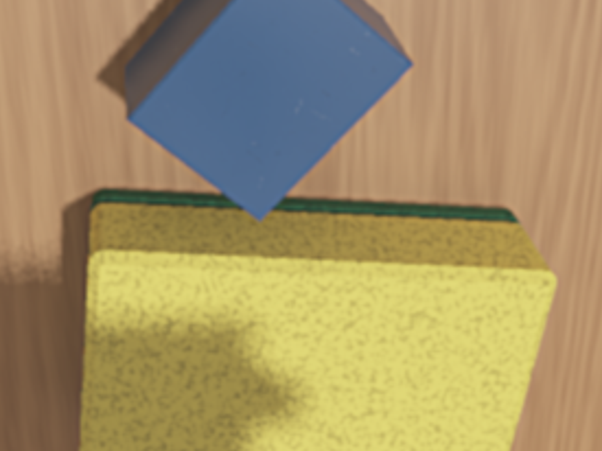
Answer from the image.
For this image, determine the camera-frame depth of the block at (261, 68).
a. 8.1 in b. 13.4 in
a.
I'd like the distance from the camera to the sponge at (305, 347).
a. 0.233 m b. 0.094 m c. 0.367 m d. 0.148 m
a.
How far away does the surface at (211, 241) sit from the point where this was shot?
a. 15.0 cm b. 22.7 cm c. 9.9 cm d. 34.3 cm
b.
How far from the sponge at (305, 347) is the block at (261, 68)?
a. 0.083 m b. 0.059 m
b.
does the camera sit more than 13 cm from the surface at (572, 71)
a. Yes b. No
a.
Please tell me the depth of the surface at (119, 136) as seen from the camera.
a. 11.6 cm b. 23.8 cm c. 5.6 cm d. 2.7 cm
b.
